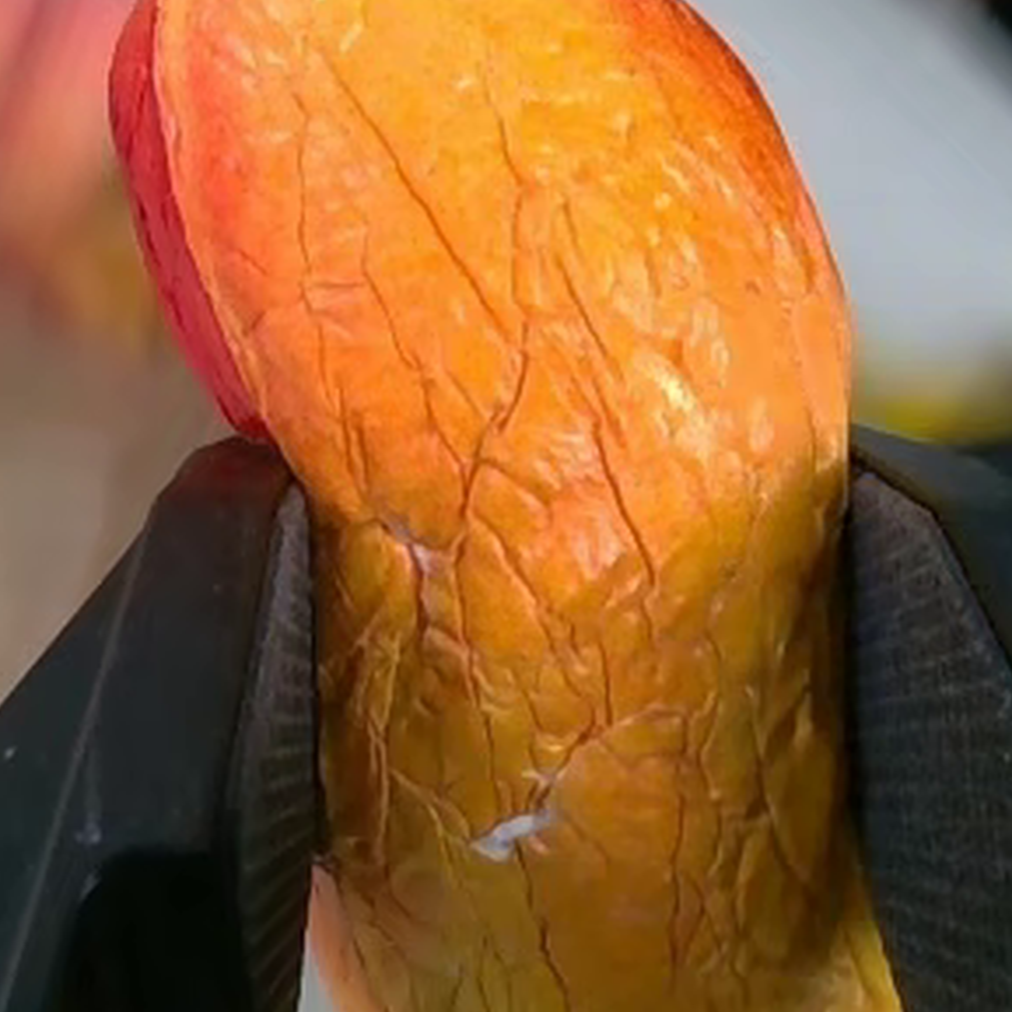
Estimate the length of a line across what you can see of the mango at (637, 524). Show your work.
Actual size ≈ 3.3 cm
Edge pixels: (319, 602), (850, 473)
Apparent size = √((850 - 319)² + (602 - 473)²) = 546 px
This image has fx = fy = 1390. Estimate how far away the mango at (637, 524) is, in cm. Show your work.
Distance from the camera = focal length × actual size / apparent size = 1390 × 3.3 / 546 = 8.4 cm
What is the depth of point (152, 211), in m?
0.091
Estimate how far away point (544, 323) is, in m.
0.080
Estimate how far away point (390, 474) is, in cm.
7.9
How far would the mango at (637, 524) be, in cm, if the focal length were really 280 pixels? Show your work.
Distance from the camera = focal length × actual size / apparent size = 280 × 3.3 / 546 = 1.7 cm
